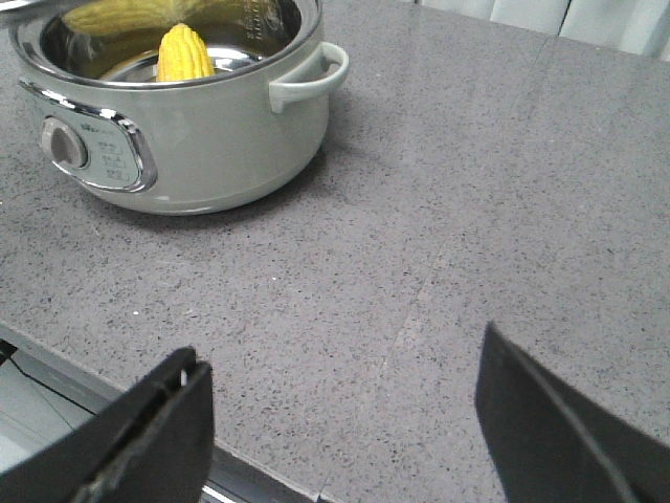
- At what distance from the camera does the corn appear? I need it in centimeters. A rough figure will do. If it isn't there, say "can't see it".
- about 44 cm
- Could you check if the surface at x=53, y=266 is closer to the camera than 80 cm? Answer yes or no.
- yes
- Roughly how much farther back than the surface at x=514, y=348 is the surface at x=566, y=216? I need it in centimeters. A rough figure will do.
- about 34 cm
